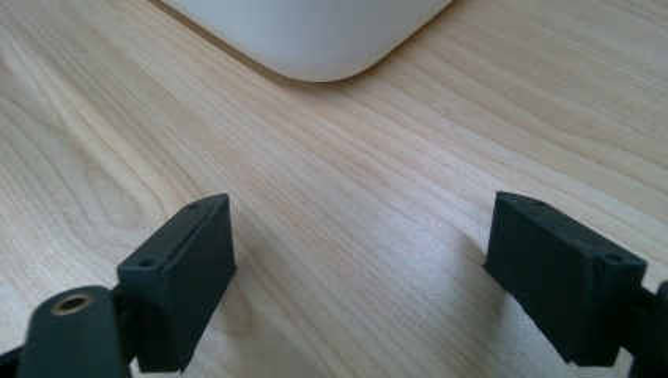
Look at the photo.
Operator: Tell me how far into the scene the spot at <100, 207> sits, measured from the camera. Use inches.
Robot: About 4.4 inches
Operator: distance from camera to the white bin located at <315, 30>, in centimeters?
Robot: About 11.8 centimeters
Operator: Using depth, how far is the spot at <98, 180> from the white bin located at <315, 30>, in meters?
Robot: About 0.091 meters
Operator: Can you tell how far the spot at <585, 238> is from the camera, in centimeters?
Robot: About 6.5 centimeters
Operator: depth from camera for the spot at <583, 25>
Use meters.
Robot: About 0.160 meters
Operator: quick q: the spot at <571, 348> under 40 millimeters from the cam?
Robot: No
